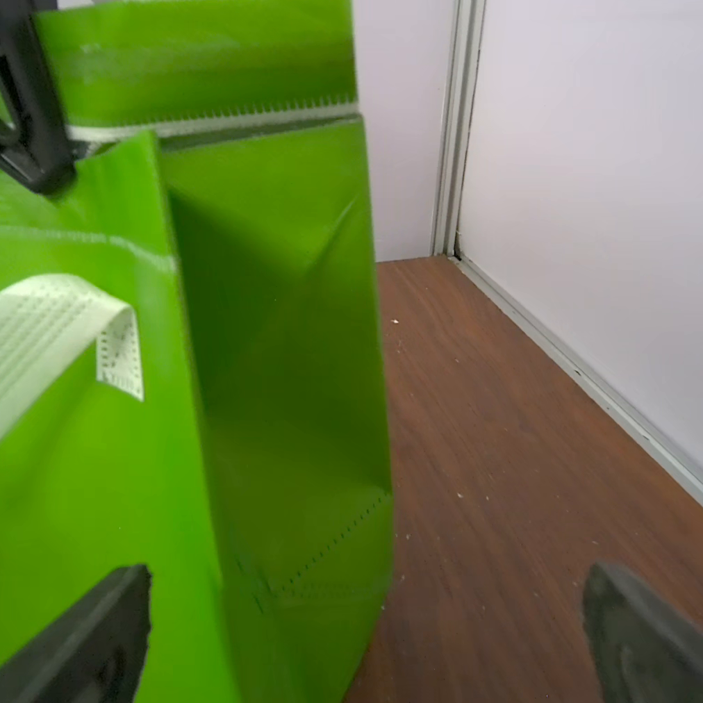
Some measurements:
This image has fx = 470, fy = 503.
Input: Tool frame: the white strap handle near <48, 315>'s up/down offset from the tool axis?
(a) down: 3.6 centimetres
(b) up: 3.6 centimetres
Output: (b)
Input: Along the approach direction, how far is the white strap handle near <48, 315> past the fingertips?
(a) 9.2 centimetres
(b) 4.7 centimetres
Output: (b)
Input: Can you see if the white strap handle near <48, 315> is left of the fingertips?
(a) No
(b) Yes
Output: (b)
